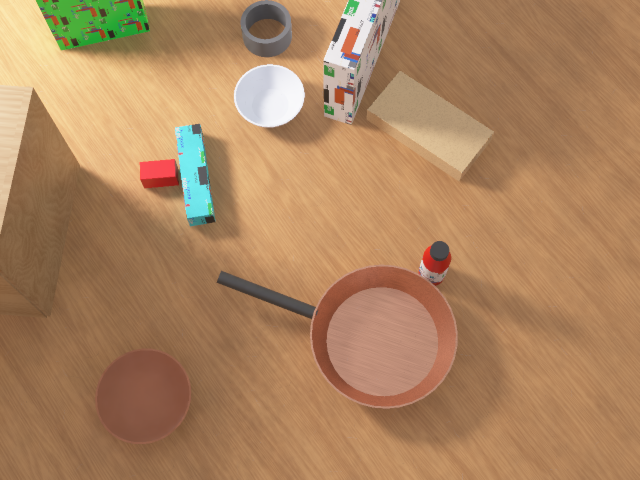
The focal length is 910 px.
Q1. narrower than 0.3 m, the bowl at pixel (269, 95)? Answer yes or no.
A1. yes

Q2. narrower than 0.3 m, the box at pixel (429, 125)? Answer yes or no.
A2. yes

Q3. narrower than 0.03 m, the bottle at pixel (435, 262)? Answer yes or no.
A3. no

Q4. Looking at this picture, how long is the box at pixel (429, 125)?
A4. 0.21 m

